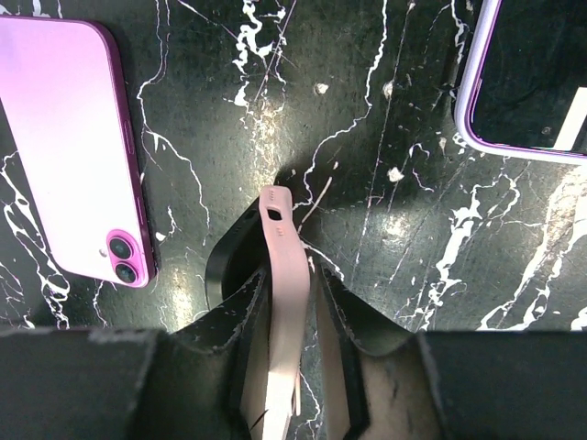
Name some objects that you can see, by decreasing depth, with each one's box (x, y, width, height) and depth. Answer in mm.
1. pink smartphone: [0, 16, 155, 271], 174 mm
2. pink smartphone: [454, 0, 133, 164], 121 mm

